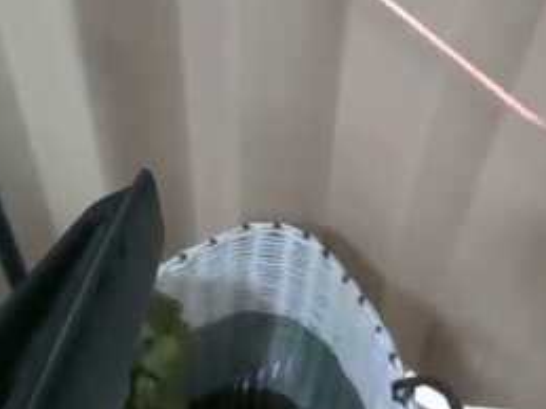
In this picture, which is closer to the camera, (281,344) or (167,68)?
(167,68)

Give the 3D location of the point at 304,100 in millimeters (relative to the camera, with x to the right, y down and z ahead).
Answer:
(37, -111, 746)

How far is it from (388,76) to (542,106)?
0.511 feet

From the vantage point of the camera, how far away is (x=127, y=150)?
0.866 m

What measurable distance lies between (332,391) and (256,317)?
140 mm

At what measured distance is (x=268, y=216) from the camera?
2.913ft

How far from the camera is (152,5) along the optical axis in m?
0.686

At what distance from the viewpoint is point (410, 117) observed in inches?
28.45

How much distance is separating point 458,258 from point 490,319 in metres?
0.135

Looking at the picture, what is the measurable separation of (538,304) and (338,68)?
1.433 ft

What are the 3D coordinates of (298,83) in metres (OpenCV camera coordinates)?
(0.030, -0.126, 0.731)

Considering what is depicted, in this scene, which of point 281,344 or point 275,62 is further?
point 281,344

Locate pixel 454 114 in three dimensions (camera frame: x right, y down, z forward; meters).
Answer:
(0.188, -0.093, 0.698)

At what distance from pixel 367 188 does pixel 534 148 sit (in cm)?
21.0

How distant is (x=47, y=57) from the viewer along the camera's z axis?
76.7cm

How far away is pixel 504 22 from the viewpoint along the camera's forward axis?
61.0 centimetres

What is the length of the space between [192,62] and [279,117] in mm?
110

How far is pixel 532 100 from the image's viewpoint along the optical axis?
2.144 feet

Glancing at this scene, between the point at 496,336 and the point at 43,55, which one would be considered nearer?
the point at 43,55

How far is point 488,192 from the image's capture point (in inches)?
29.90

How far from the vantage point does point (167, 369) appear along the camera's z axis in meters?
0.679
